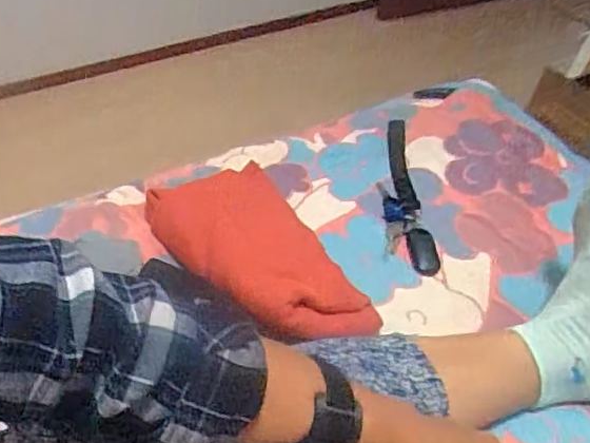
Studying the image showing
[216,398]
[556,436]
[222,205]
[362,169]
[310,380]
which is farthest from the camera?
[362,169]

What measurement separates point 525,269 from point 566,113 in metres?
0.81

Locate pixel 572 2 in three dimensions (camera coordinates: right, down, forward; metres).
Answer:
(0.956, -0.769, 2.373)

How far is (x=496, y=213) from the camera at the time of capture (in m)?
0.77

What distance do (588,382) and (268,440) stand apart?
37.5 cm

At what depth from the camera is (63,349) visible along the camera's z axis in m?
0.26

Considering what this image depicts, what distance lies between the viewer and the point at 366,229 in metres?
0.73

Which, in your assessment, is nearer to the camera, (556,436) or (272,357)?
(272,357)

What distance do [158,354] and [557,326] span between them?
1.414 feet

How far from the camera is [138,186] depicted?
0.74 meters

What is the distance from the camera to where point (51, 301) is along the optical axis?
0.850 ft

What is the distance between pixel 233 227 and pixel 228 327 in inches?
13.33

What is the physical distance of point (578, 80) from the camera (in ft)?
4.56

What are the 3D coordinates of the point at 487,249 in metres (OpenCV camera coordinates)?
(0.215, 0.035, 0.735)

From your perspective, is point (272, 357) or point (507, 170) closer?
point (272, 357)

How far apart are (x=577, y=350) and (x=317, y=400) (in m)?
0.33

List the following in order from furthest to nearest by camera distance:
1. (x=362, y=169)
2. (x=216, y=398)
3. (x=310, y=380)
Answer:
(x=362, y=169)
(x=310, y=380)
(x=216, y=398)

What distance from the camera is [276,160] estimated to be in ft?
2.59

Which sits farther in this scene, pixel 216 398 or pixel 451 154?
pixel 451 154

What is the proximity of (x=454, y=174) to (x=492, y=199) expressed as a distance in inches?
2.16

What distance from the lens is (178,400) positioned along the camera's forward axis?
0.31 meters

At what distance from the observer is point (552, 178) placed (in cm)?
81.8

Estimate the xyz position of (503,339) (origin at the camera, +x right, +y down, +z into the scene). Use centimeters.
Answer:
(18.3, 10.8, 57.2)
